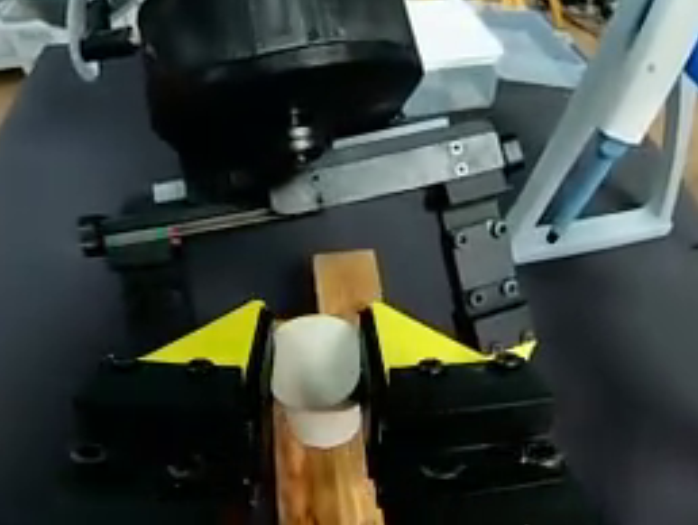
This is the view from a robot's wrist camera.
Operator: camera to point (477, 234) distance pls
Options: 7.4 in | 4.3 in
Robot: 7.4 in
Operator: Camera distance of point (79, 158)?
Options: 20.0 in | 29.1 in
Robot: 20.0 in
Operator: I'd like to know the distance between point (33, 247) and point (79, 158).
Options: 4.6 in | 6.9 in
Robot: 4.6 in
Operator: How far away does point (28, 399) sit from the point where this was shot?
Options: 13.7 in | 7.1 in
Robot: 13.7 in
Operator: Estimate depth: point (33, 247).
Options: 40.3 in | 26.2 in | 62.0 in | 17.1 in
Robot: 17.1 in
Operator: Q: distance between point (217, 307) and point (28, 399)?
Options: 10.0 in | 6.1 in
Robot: 6.1 in
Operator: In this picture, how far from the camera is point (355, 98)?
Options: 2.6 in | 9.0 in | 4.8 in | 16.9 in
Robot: 4.8 in
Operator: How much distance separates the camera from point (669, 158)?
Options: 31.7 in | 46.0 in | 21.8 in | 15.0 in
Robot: 15.0 in
